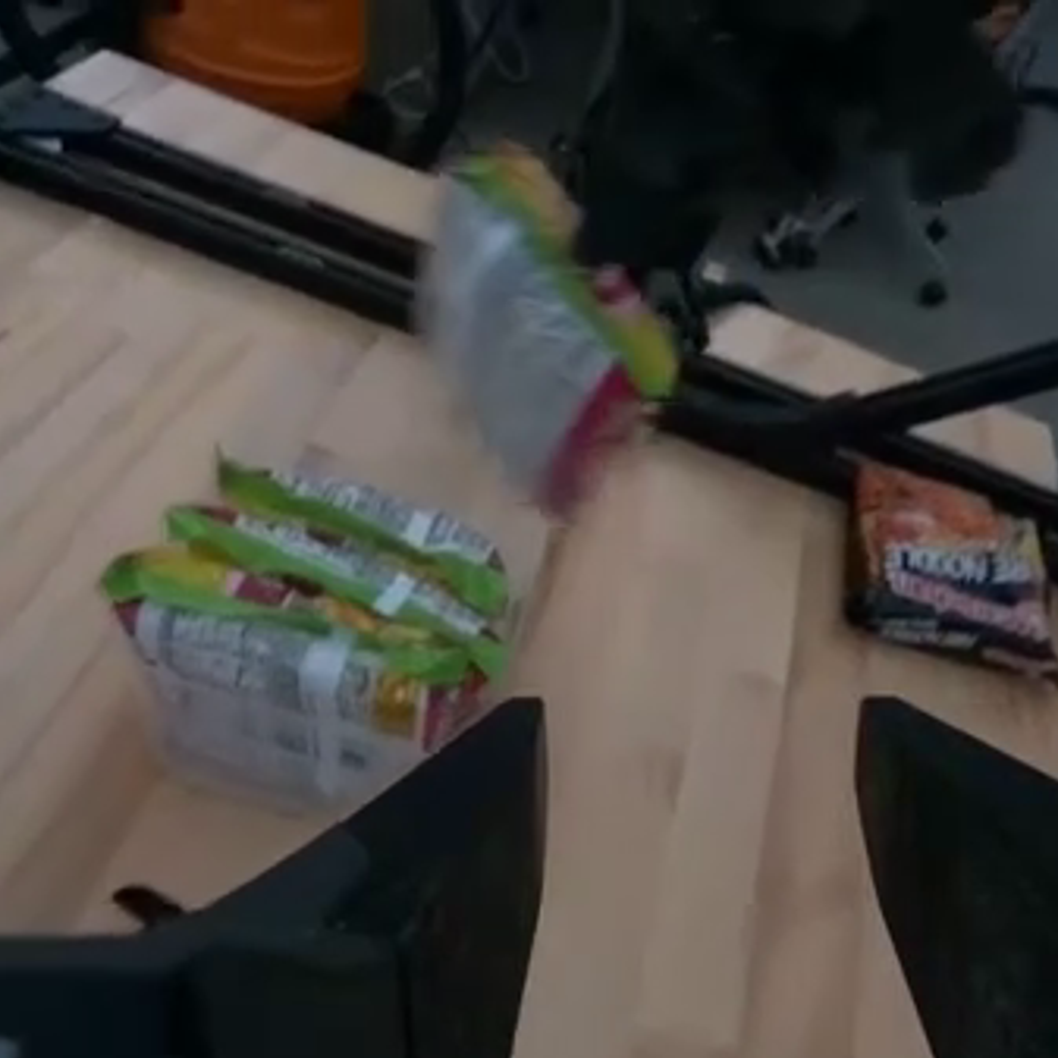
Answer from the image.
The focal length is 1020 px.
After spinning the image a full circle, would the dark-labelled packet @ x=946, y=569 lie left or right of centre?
Right.
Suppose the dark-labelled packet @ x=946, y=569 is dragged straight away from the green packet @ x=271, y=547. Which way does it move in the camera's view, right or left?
Right.
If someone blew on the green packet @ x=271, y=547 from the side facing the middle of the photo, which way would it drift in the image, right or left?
Left.
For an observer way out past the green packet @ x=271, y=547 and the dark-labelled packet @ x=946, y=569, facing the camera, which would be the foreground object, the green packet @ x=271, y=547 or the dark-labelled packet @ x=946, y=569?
The dark-labelled packet.
